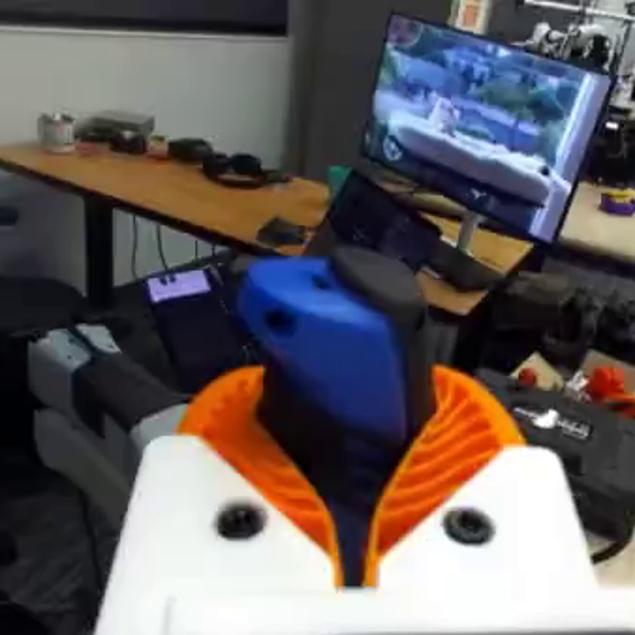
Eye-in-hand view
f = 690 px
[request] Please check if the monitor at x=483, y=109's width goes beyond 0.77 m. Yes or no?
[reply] no
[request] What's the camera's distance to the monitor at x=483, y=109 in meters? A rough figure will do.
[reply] 1.6 m
